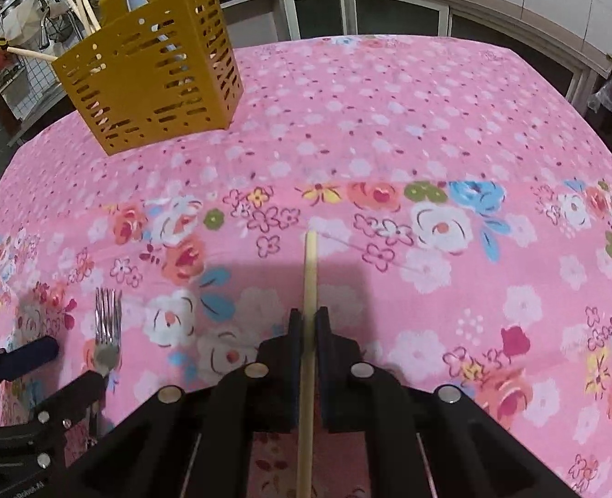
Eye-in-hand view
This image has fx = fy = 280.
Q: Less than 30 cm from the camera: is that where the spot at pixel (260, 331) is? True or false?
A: true
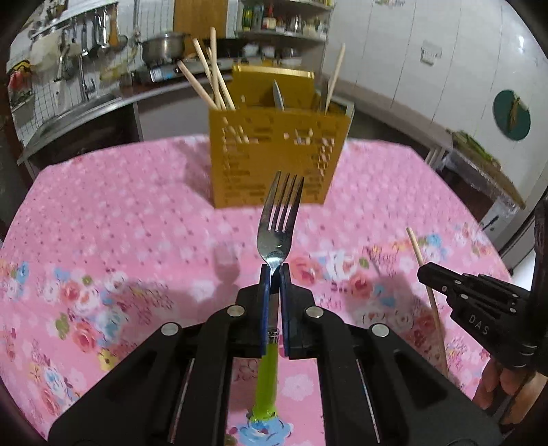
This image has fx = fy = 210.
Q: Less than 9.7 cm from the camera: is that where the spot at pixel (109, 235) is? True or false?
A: false
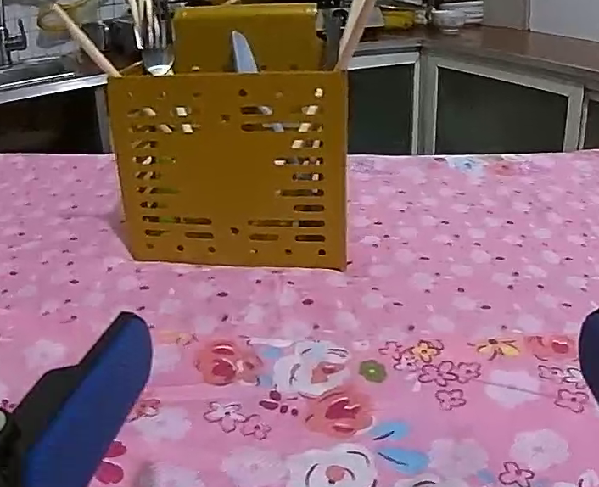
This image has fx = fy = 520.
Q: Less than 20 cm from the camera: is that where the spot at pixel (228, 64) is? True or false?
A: false
